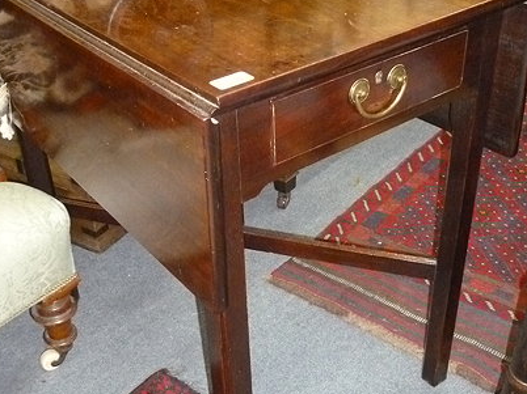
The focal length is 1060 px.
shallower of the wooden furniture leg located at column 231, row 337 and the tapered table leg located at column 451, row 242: The wooden furniture leg
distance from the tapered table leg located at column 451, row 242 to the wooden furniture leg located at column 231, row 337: 0.5 metres
